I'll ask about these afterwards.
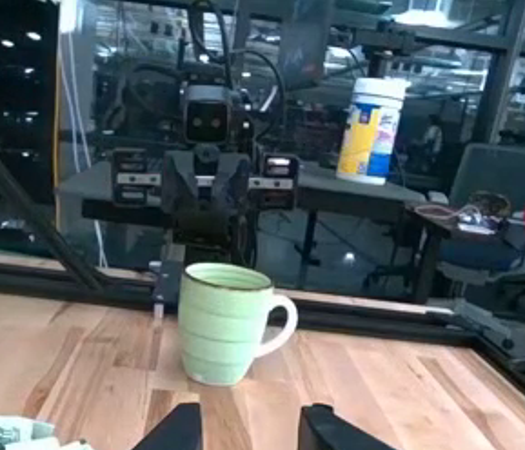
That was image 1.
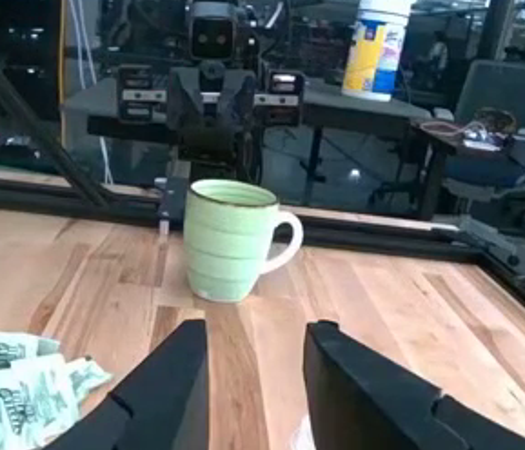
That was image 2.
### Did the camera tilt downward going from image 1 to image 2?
yes

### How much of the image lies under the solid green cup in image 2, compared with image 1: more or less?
more

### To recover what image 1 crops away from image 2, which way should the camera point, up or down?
down

